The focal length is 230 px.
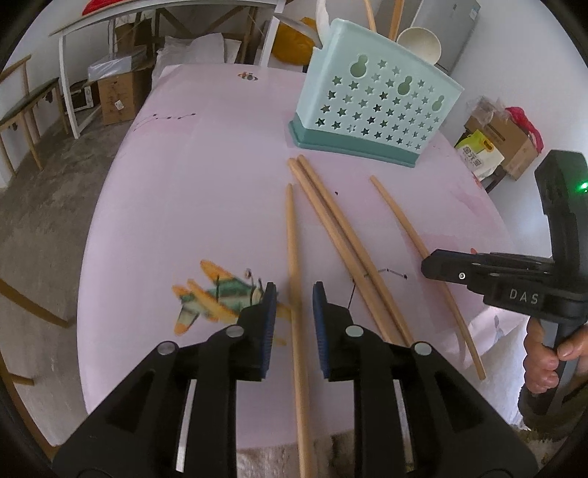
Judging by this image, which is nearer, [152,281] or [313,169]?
[152,281]

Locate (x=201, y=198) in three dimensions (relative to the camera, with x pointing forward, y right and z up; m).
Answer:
(0.158, -0.070, 0.027)

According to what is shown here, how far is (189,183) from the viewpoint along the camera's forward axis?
0.537ft

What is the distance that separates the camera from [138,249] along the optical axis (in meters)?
0.122

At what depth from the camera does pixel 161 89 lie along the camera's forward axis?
0.256 meters

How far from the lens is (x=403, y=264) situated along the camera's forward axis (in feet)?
0.574

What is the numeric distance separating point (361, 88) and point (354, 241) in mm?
149

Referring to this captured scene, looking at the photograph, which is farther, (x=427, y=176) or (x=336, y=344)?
(x=427, y=176)

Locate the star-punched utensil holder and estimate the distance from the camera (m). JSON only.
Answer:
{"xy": [374, 107], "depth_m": 0.202}

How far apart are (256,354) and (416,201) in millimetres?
243

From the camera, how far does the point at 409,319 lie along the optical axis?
0.146 meters

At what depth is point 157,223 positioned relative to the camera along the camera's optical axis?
137mm

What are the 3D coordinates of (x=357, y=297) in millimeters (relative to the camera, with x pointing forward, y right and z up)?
(146, 42, -43)

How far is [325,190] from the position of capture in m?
0.191

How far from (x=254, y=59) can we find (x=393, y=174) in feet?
5.438

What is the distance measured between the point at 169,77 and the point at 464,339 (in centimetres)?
56.8

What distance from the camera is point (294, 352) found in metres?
0.115

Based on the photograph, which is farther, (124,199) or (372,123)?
(372,123)
